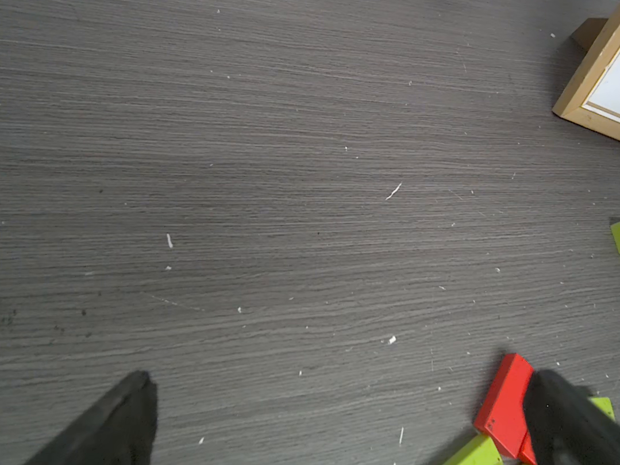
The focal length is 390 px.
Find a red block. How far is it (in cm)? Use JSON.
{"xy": [498, 422], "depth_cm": 27.2}
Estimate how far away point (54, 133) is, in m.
0.284
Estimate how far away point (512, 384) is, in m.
0.286
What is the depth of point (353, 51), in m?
0.408
